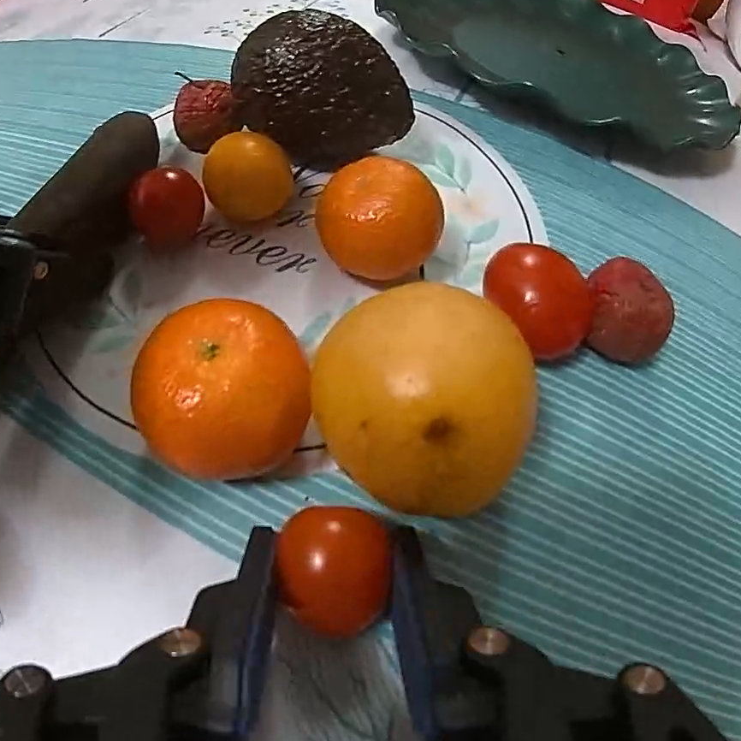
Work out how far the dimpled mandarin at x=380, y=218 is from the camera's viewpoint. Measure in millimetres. Approx. 143 millimetres
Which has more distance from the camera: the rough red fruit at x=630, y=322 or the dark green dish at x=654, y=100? The dark green dish
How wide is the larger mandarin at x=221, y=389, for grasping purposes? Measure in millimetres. Approx. 43 millimetres
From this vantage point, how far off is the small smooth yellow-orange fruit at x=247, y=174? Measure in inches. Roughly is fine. Approx. 6 inches
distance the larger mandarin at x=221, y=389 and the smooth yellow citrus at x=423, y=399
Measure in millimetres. Approx. 43 millimetres
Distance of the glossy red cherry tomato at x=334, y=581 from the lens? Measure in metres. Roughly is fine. Approx. 0.10 metres
